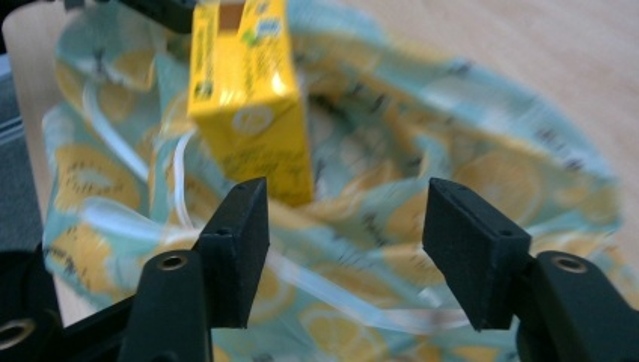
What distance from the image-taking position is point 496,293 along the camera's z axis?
7.1 centimetres

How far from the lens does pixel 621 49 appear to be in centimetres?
26.8

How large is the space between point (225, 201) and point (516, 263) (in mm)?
69

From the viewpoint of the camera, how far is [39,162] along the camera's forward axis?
0.788 feet

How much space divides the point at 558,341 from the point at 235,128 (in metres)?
0.118

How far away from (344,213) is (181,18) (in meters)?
0.143

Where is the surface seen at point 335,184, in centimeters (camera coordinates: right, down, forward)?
(1.1, 0.3, 21.4)

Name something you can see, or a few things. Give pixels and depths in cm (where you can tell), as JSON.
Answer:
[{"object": "fabric", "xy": [392, 227]}, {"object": "carton", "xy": [249, 97], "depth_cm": 12.4}]

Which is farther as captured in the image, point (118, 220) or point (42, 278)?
point (42, 278)

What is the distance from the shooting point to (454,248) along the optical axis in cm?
8.4

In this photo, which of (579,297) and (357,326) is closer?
(579,297)

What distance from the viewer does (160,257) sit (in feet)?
0.219

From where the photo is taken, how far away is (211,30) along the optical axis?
0.140 metres

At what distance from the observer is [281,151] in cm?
14.9

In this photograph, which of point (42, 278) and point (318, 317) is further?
point (42, 278)

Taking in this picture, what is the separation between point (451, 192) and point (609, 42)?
0.300m

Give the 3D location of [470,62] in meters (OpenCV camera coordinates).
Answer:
(0.126, -0.098, 0.270)

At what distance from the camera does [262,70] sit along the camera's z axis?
12.9cm
